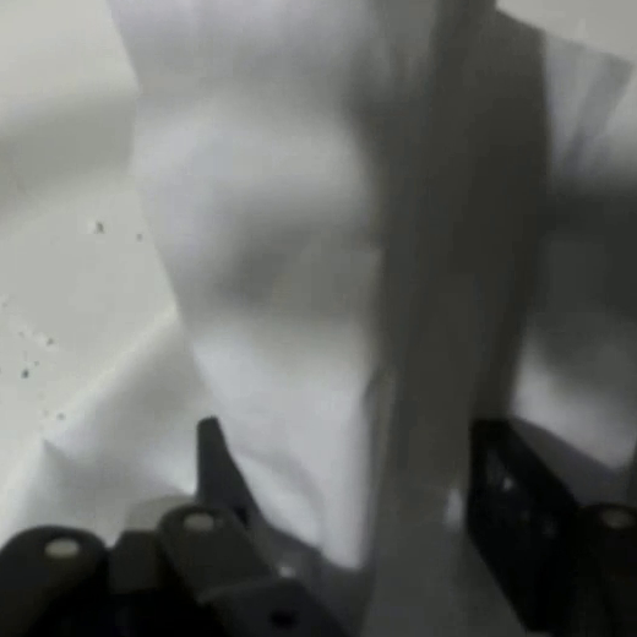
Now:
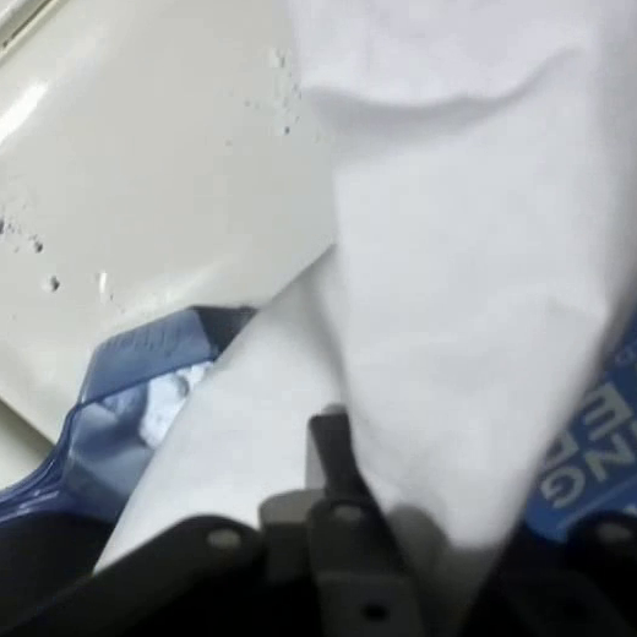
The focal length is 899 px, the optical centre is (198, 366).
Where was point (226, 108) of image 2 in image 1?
out of view
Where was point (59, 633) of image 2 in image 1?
on the gripper
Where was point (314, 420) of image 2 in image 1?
moved
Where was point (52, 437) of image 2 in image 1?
out of view
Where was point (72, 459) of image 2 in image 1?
out of view
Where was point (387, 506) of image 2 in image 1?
on the gripper
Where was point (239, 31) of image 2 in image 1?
out of view
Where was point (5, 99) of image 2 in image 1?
out of view
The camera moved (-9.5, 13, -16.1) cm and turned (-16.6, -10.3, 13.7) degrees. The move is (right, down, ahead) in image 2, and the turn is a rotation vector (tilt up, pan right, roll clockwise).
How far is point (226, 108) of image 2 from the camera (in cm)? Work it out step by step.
Match in image 1: out of view, so can't triangulate
Depth ≈ 36.3 cm
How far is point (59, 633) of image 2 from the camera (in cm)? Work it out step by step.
Match in image 1: it moves with the camera, so can't triangulate
Depth ≈ 10.0 cm
